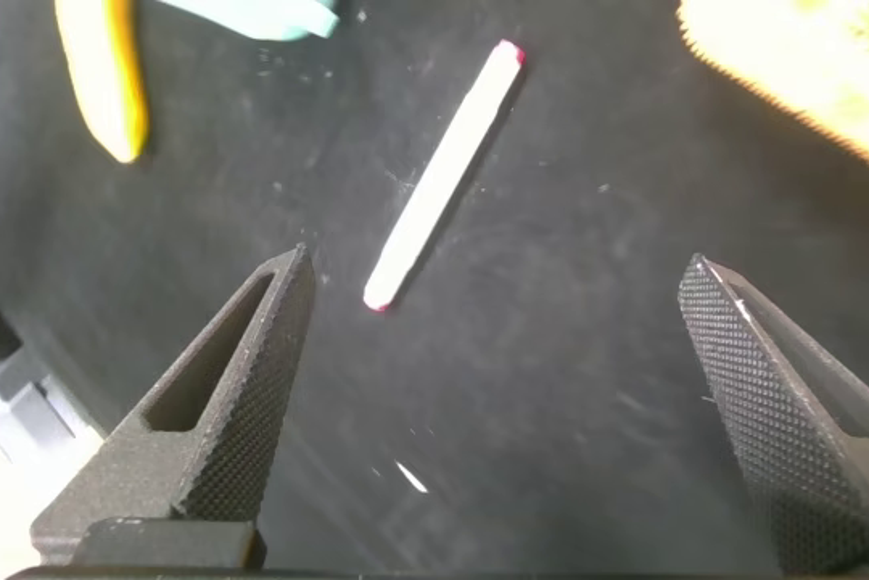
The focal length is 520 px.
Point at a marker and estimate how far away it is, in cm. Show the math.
Location: (441, 174)
Edges: (370, 306), (513, 45)
Span in pixels = sqrt((513 - 370)^2 + (306 - 45)^2) = 298 px
Actual span ≈ 15.4 cm
Distance = focal length * actual span / span in pixels = 520 * 15.4 / 298 = 26.9 cm
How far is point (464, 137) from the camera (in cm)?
26.8
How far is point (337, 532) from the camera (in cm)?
33.8
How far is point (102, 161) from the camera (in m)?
0.388
